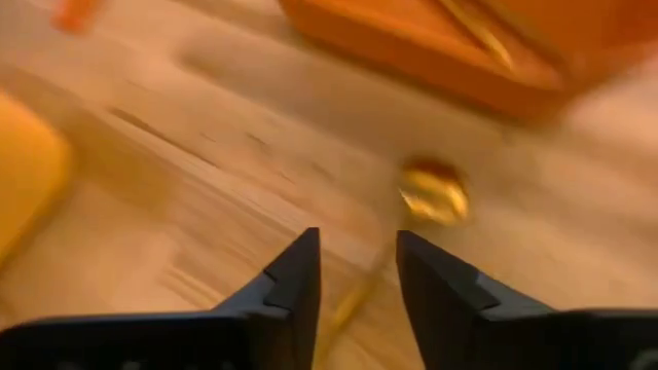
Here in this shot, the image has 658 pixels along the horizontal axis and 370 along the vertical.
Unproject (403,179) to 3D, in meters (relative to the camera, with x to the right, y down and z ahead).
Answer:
(0.038, -0.003, 0.188)

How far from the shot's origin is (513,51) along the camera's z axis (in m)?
0.196

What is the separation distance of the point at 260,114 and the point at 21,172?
0.450ft

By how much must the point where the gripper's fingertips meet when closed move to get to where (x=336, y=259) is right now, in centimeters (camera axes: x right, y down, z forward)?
(-1.0, 2.2, 7.1)

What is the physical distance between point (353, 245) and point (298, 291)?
0.120m

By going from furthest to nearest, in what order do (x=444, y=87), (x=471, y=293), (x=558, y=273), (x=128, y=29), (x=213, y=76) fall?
(x=128, y=29) > (x=213, y=76) > (x=444, y=87) > (x=558, y=273) > (x=471, y=293)

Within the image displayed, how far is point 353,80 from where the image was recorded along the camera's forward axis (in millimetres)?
209

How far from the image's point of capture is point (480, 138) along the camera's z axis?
18.9 cm

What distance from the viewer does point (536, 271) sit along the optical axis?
166mm

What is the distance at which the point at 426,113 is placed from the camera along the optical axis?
19.7cm

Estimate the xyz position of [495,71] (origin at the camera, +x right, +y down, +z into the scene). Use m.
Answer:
(0.080, -0.057, 0.165)

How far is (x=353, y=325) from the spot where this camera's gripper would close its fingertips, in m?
0.081

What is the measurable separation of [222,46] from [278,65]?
0.045m

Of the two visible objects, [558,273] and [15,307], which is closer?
[558,273]

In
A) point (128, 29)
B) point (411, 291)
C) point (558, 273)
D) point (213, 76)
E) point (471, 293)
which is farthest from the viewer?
point (128, 29)

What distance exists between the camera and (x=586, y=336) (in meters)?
0.037

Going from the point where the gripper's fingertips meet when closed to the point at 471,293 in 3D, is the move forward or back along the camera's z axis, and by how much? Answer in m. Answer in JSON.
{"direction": "back", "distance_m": 0.045}

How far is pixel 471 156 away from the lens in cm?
18.6

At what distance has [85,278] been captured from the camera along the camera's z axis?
196 millimetres

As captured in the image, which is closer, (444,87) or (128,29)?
(444,87)

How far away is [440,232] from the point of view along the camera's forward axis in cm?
17.7

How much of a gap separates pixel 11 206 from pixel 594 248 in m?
0.318

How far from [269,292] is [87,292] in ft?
0.628

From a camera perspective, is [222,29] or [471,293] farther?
[222,29]

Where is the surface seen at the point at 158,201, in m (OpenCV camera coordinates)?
(-0.109, 0.010, 0.203)

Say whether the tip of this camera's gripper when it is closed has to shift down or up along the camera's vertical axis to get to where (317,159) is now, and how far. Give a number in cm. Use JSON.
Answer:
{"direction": "up", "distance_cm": 3.4}

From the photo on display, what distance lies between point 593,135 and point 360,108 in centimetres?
13.1
